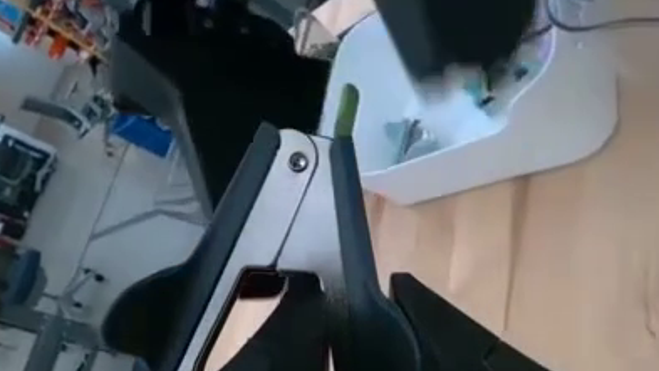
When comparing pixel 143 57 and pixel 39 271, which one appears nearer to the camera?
pixel 143 57

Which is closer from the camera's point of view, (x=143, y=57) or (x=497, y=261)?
(x=143, y=57)

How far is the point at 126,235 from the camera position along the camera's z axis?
3.981 meters

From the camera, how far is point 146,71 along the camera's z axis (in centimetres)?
13.9

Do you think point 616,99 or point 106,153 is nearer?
point 616,99

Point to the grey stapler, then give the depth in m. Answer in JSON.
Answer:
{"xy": [257, 244], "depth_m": 0.101}

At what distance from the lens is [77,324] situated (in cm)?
267.5

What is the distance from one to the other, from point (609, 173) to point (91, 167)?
502.5cm

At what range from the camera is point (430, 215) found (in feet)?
1.345

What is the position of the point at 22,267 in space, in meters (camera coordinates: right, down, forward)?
(-2.094, 0.560, 3.593)

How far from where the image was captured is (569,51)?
285mm

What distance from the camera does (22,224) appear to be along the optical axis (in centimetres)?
428.1

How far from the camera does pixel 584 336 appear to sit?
283 millimetres

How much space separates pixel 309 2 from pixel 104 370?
92.23 inches

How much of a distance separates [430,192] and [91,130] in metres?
5.135

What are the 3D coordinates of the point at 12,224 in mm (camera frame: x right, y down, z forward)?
(-2517, 306, 4193)

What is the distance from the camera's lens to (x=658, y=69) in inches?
12.54

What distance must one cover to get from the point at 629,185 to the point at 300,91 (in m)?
0.228
